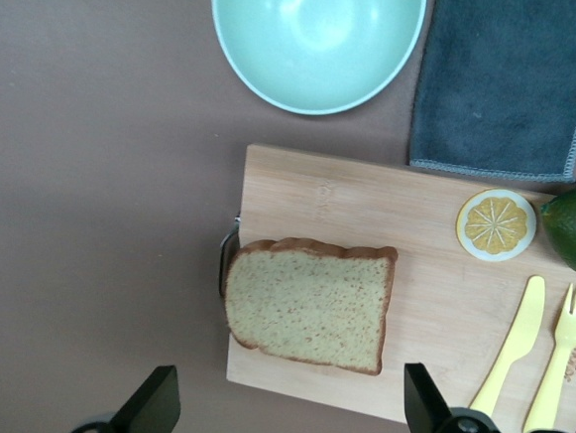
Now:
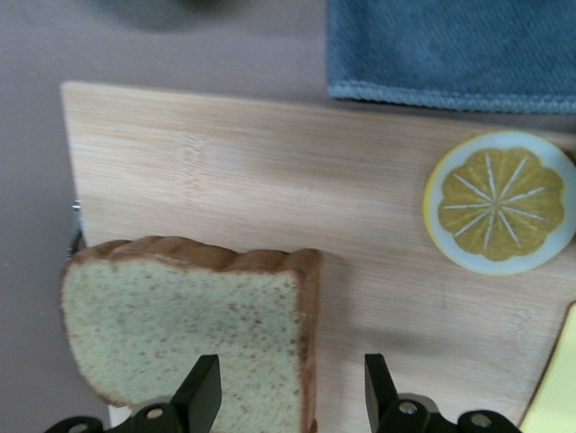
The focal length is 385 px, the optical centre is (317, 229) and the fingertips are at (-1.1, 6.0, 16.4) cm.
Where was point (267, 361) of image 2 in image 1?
[362, 312]
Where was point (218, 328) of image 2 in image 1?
[335, 292]
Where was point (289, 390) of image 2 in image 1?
[373, 330]
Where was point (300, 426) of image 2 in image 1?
[377, 353]
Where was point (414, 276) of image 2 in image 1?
[448, 262]
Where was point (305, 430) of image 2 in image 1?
[379, 356]
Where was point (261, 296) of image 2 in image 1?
[365, 272]
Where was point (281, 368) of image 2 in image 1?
[370, 316]
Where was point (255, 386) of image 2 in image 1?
[352, 329]
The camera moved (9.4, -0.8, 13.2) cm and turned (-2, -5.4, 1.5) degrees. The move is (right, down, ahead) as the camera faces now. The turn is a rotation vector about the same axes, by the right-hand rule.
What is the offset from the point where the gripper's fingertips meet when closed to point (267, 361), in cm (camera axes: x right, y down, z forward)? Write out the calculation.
Same point in image 1: (362, 312)
Lens distortion: small
With the camera's turn undone = (362, 312) rotated by (2, 5.4, -1.5) degrees = (401, 298)
Parallax in x = 401 - 267 = 134 px
Pixels from centre = 401 - 317 = 84 px
Depth = (focal length * move right - pixels from centre * move ahead) / parallax = (385 * 9.4 - 84 * 13.2) / 134 = (3619 - 1108.8) / 134 = 2510.2 / 134 = 18.7 cm
Right of the camera = (x - centre x) * depth / focal length = (267 - 317) * 18.7 / 385 = -2.4 cm
Down from the camera = (y - centre y) * depth / focal length = (361 - 229) * 18.7 / 385 = 6.4 cm
Offset = (right, down, depth) - fingertips = (-2.4, 6.4, 18.7) - (-1.1, 6.0, 16.4) = (-1.3, 0.4, 2.3) cm
Is that point where the fingertips would close? no
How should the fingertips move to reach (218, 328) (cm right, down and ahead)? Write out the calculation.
Same point in image 1: (335, 292)
Lens distortion: small
With the camera's turn undone = (335, 292) rotated by (2, 5.4, -1.5) degrees = (373, 278)
Parallax in x = 373 - 218 = 155 px
Pixels from centre = 373 - 317 = 56 px
Depth = (focal length * move right - pixels from centre * move ahead) / parallax = (385 * 9.4 - 56 * 13.2) / 155 = (3619 - 739.2) / 155 = 2879.8 / 155 = 18.6 cm
Right of the camera = (x - centre x) * depth / focal length = (218 - 317) * 18.6 / 385 = -4.8 cm
Down from the camera = (y - centre y) * depth / focal length = (328 - 229) * 18.6 / 385 = 4.8 cm
Offset = (right, down, depth) - fingertips = (-4.8, 4.8, 18.6) - (-1.1, 6.0, 16.4) = (-3.7, -1.2, 2.2) cm
Is that point where the fingertips would close? no
